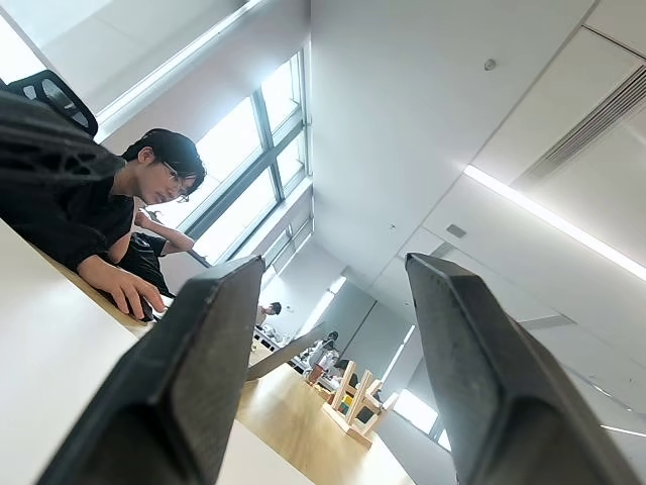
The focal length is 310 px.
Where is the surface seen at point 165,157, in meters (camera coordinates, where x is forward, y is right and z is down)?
(0.954, -0.506, -0.302)

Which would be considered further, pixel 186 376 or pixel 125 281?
pixel 125 281

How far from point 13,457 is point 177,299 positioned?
0.236 m

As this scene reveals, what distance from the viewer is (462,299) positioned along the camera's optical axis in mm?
68

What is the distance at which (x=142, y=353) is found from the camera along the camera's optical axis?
2.29 inches

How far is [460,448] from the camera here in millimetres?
69

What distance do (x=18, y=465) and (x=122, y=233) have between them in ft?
3.047

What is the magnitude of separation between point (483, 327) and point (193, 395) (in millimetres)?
61

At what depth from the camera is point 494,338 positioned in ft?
0.207

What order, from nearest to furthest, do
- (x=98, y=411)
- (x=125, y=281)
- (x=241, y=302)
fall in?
(x=98, y=411) → (x=241, y=302) → (x=125, y=281)

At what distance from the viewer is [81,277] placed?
0.665m

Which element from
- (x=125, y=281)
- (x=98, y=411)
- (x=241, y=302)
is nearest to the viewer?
(x=98, y=411)

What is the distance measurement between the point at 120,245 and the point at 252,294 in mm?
1088

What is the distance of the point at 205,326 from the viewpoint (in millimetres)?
65

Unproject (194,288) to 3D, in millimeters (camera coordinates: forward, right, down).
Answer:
(71, -31, 8)

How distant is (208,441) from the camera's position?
0.068 metres

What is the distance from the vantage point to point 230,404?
3.11 inches

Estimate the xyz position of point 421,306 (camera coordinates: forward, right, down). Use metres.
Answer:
(0.091, 0.028, 0.015)

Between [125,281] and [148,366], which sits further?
[125,281]

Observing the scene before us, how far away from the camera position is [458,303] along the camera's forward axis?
0.222 feet

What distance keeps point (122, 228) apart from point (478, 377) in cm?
113.5

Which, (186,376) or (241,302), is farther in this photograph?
(241,302)
